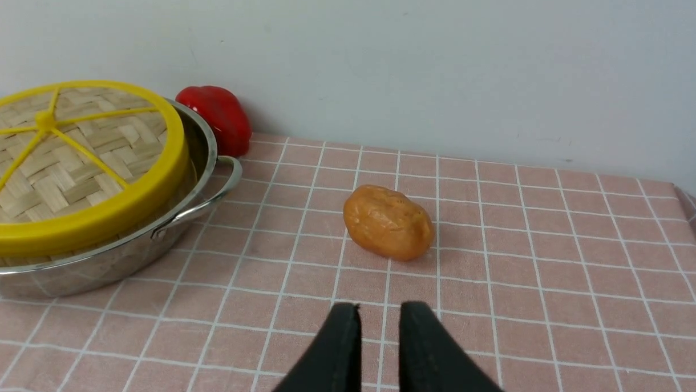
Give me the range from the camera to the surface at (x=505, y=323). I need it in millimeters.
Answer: Approximately 453 millimeters.
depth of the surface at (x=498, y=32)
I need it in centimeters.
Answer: The surface at (x=498, y=32) sits about 54.4 centimeters away.
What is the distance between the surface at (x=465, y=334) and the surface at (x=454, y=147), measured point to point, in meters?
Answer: Close to 0.275 meters.
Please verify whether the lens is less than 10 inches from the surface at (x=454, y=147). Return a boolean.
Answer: false
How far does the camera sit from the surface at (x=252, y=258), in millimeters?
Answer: Somewhere near 510 millimeters.
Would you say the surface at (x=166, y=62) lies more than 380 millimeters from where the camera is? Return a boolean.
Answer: true
